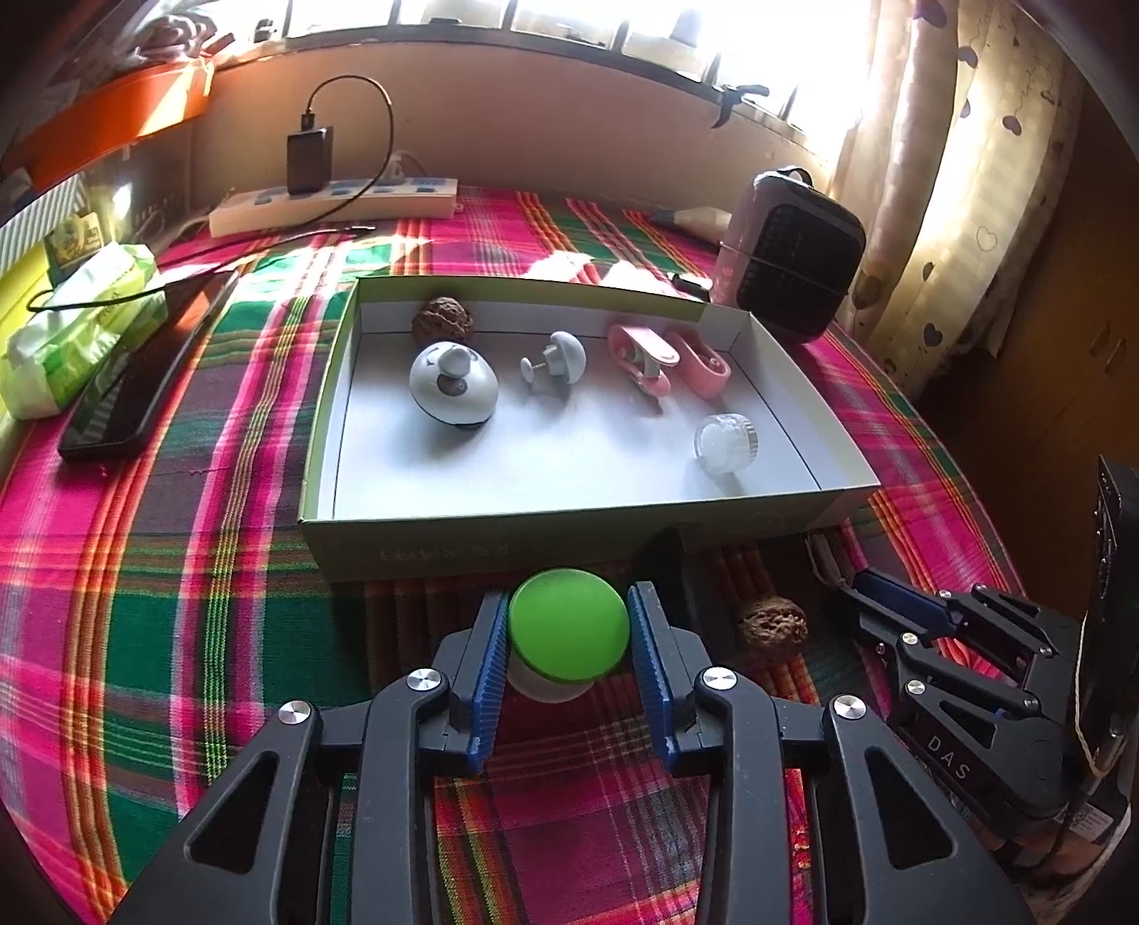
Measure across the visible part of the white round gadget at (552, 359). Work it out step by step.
True size: about 2.1 cm
Opposite edges: (552, 376), (554, 332)
Size in pixels = sqrt((554 - 552)^2 + (376 - 332)^2) = 44 px
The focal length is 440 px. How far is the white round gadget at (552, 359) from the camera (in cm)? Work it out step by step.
Distance from the camera = focal length * true size / size in pixels = 440 * 2.1 / 44 = 21.0 cm
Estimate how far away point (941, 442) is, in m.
0.322
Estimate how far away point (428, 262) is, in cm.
27.4
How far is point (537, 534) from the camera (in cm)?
12.8
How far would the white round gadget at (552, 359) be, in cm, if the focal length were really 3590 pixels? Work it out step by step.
Distance from the camera = focal length * true size / size in pixels = 3590 * 2.1 / 44 = 171.3 cm
